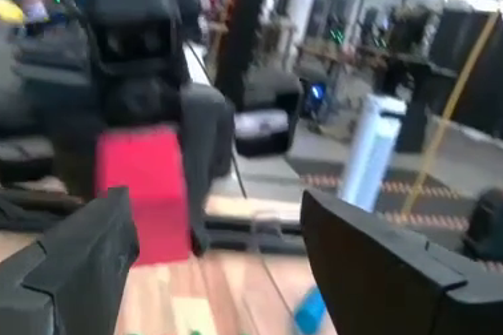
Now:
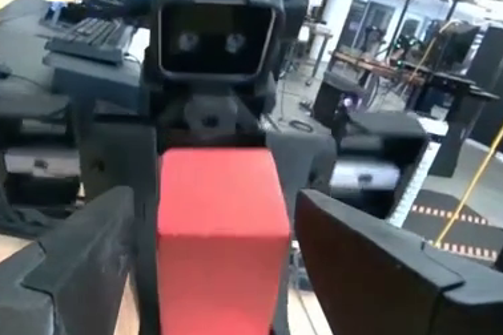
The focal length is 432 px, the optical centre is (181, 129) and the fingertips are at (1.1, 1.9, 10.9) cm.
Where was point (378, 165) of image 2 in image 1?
[272, 115]
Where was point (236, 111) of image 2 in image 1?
[159, 93]
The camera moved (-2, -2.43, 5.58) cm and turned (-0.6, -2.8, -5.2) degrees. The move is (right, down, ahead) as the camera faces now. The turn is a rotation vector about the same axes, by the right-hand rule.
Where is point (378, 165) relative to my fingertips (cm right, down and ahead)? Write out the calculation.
Match in image 1: (272, 115)
Lens distortion: small
Corrected for the turn = (272, 115) rotated by (0.6, 2.8, 5.2) degrees = (295, 120)
Disparity in x = 295 - 378 = -83 px
Pixels from centre = 295 - 181 = 114 px
Depth = (focal length * move right - pixels from centre * move ahead) / disparity = (432 * (-2) - 114 * 5.58) / (-83) = (-864 - 636.12) / (-83) = -1500.12 / (-83) = 18.1 cm
Right of the camera = (x - centre x) * depth / focal length = (378 - 181) * 18.1 / 432 = 8.3 cm
Down from the camera = (y - centre y) * depth / focal length = (165 - 129) * 18.1 / 432 = 1.5 cm
From the fingertips = (right, down, depth) - fingertips = (8.3, 1.5, 18.1) - (1.1, 1.9, 10.9) = (7.2, -0.4, 7.2) cm
Would closing now pinch that exact spot? no
